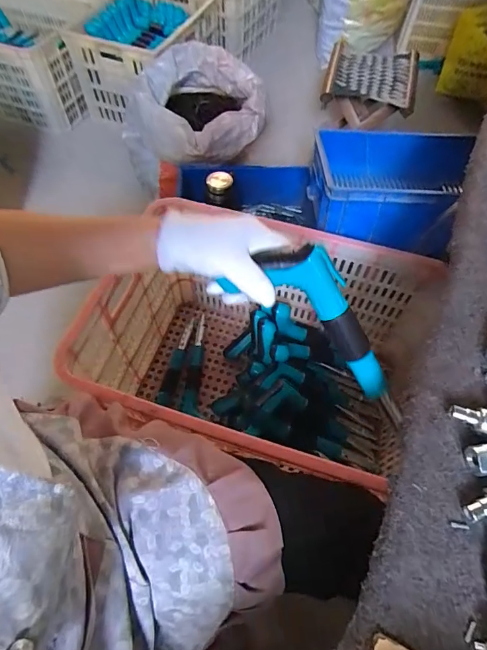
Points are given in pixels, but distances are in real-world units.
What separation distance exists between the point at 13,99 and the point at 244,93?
0.952m

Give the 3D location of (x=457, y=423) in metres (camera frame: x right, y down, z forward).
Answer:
(0.180, 0.083, 0.328)

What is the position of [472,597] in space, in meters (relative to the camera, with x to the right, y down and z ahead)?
(0.157, 0.187, 0.267)

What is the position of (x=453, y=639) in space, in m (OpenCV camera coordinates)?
(0.137, 0.205, 0.254)

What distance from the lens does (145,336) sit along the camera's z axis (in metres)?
0.917

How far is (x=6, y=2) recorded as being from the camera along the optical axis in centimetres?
174.7

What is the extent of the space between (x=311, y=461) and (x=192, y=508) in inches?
7.22

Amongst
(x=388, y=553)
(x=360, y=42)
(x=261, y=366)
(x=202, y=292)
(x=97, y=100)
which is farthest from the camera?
(x=360, y=42)

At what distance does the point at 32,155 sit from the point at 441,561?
6.601 feet

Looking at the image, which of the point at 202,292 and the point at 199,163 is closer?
the point at 202,292

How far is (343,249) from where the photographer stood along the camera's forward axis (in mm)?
751

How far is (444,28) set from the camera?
1668 mm

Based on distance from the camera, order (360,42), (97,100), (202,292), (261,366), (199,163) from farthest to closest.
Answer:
(360,42), (97,100), (199,163), (202,292), (261,366)

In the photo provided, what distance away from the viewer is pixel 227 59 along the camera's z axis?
1.212m

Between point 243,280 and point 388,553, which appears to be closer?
point 388,553

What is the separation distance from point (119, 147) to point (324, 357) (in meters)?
1.254

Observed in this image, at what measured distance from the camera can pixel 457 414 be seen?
0.320 meters

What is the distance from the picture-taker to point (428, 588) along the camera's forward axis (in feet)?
0.879

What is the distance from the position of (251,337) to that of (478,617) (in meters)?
0.736

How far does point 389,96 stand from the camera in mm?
1131

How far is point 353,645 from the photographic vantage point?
0.255 metres

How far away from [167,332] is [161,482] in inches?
25.50

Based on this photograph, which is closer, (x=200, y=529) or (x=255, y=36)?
(x=200, y=529)
